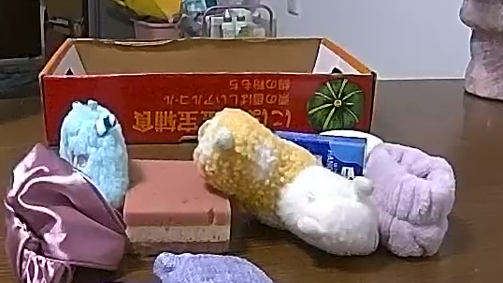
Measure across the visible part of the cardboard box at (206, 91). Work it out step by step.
True size ≈ 32.8 cm
Edge pixels: (41, 92), (373, 91)
Size in the image = √((373 − 41)² + (92 − 91)²) = 332 px
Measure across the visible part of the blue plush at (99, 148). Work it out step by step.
True size ≈ 6.3 cm
Edge pixels: (66, 115), (128, 176)
Size in the image = √((128 − 66)² + (176 − 115)²) = 87 px
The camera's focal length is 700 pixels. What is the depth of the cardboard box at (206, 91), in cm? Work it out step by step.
Depth = focal length × true size ÷ size in the image = 700 × 32.8 ÷ 332 = 69.2 cm
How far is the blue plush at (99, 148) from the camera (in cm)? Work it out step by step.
Depth = focal length × true size ÷ size in the image = 700 × 6.3 ÷ 87 = 50.7 cm
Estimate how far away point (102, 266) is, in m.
0.429
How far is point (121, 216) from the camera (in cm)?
47.4
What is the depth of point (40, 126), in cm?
75.2
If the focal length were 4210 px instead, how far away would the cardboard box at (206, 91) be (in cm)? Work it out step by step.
Depth = focal length × true size ÷ size in the image = 4210 × 32.8 ÷ 332 = 415.9 cm
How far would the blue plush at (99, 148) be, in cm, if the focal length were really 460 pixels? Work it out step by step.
Depth = focal length × true size ÷ size in the image = 460 × 6.3 ÷ 87 = 33.3 cm
